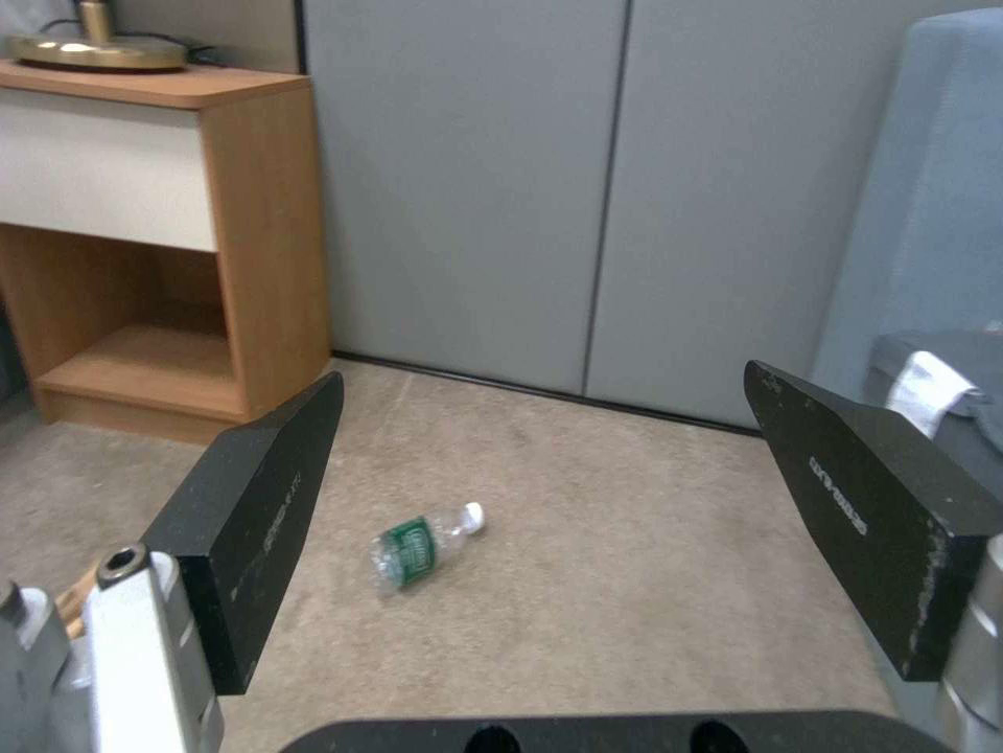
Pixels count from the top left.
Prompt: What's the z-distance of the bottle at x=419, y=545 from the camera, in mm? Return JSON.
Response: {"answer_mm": 676}

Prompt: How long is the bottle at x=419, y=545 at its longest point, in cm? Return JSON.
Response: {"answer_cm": 17}

